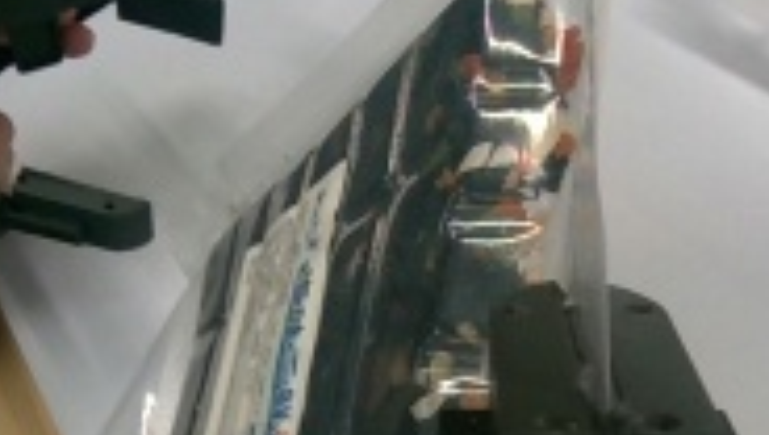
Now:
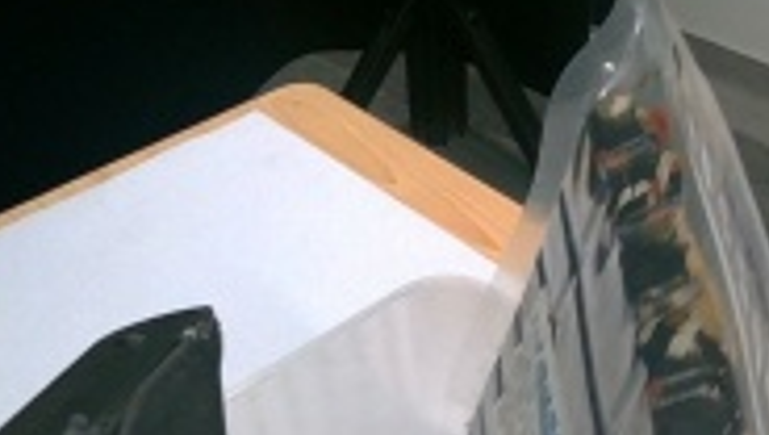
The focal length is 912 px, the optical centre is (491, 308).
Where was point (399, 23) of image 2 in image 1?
out of view
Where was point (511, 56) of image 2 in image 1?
out of view
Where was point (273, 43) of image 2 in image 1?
out of view
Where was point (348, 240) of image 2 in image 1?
out of view
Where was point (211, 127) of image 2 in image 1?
out of view
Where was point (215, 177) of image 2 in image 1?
out of view
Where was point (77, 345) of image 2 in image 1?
out of view
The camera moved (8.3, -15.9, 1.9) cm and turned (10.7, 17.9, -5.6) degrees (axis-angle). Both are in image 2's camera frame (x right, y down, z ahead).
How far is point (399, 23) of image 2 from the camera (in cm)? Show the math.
Same point in image 1: out of view, so can't triangulate
Depth ≈ 149.8 cm
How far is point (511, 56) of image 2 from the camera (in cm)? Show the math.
Same point in image 1: out of view, so can't triangulate
Depth ≈ 156.3 cm
